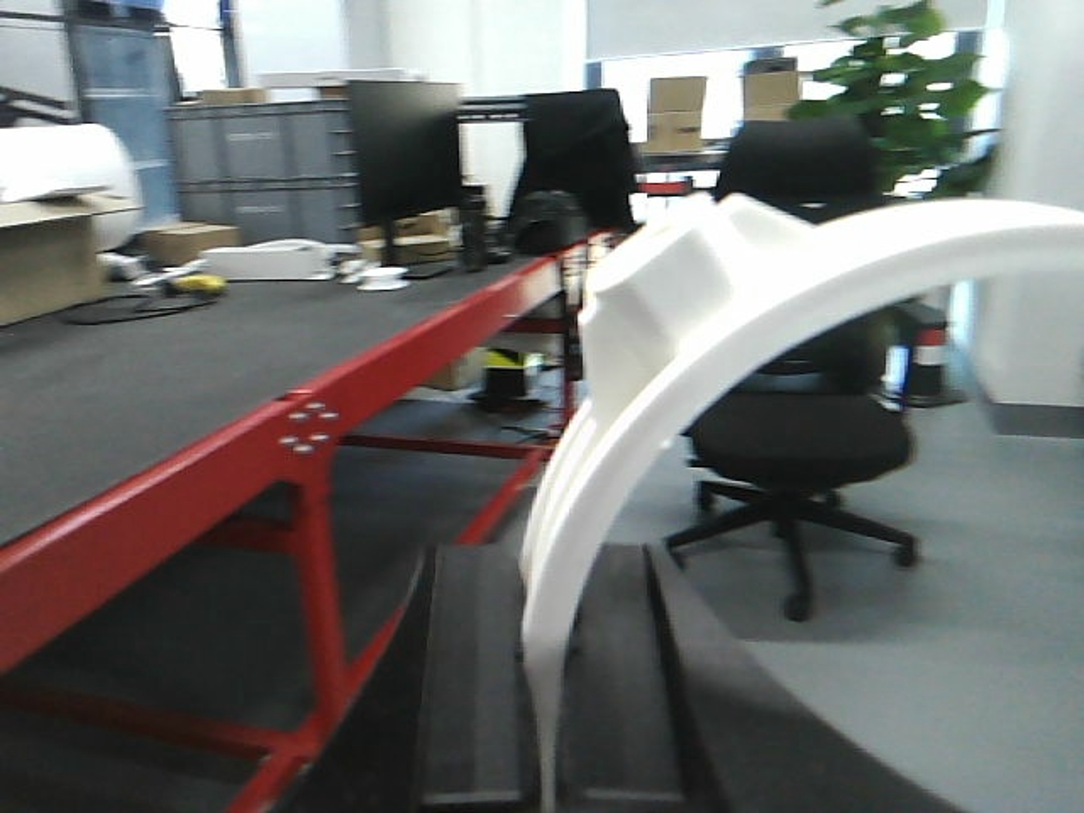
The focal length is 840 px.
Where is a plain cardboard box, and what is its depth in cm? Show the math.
Location: (51, 271)
Edges: (66, 199), (66, 305)
Size in the image = 305 - 199 = 106 px
True size ≈ 22.8 cm
Depth = focal length · true size / size in the image = 840 · 22.8 / 106 = 180.7 cm
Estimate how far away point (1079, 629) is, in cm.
175.7
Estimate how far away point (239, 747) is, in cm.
149.1
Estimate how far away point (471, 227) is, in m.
2.093
